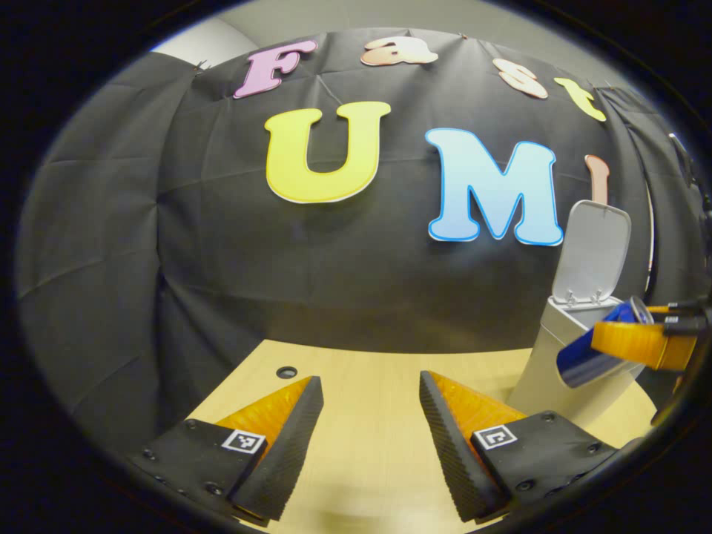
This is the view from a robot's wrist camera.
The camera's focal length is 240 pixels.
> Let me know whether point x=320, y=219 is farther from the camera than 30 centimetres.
yes
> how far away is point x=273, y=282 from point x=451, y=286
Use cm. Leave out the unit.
47.6
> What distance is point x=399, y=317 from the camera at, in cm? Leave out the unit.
59.6
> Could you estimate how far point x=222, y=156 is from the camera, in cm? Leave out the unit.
58.8
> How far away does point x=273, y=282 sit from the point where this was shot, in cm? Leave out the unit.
63.4
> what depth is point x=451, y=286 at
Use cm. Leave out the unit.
55.6
